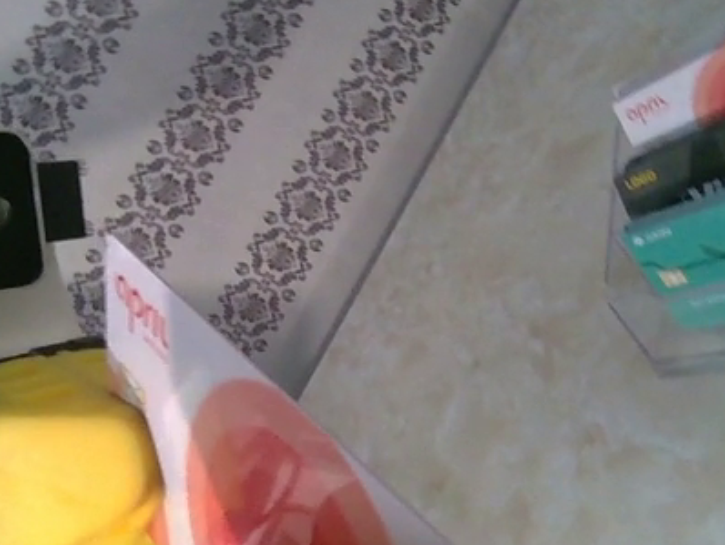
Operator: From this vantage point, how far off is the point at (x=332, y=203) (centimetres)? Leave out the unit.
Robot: 75.5
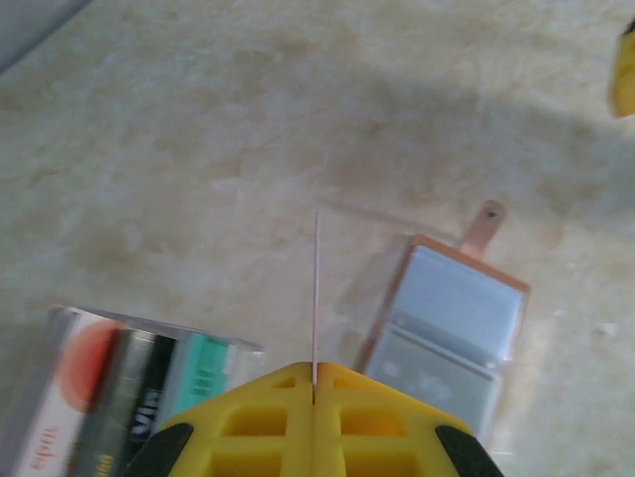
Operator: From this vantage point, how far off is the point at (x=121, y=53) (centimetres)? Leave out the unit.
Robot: 40.1
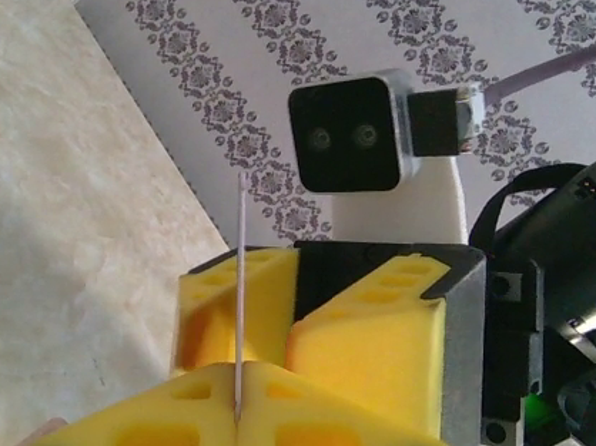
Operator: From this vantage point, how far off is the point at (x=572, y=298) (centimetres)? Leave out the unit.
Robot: 24.3
